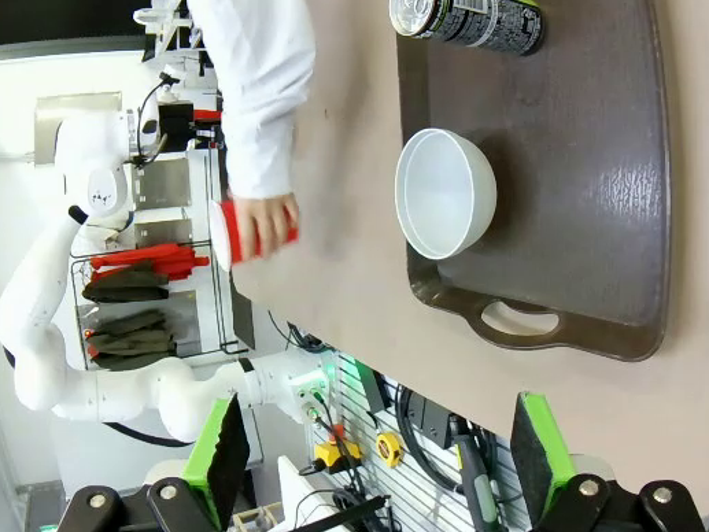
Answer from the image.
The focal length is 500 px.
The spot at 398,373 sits 614 millimeters from the camera.
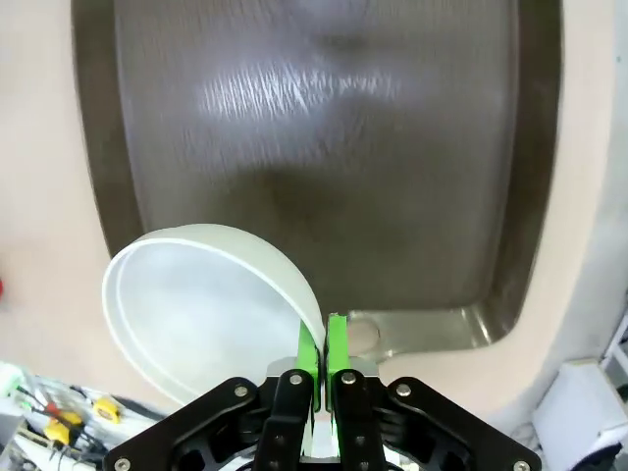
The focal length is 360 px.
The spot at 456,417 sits 86 millimeters from the camera.
